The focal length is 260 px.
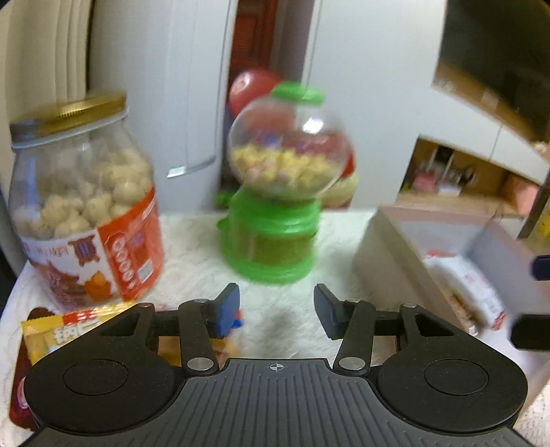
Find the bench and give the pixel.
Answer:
[192, 247]

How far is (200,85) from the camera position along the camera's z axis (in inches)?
18.03

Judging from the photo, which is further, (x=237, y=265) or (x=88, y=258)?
(x=237, y=265)

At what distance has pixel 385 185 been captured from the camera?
875mm

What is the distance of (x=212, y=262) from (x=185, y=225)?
61 millimetres

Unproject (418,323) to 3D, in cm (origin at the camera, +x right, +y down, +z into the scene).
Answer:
(5.3, 3.6, 8.1)

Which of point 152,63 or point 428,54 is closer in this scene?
point 152,63

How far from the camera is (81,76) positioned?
0.966 ft

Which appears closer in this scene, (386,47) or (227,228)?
(227,228)

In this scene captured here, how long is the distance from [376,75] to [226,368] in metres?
0.799

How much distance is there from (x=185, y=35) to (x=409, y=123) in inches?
28.51

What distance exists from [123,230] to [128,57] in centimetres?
43.6

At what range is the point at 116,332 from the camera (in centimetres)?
7.1

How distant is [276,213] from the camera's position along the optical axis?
0.611 ft

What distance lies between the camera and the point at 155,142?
46.9cm

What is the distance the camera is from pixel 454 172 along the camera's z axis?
1.292 meters

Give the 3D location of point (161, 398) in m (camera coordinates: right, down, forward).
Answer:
(-0.026, 0.039, 0.045)

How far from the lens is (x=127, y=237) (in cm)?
13.8
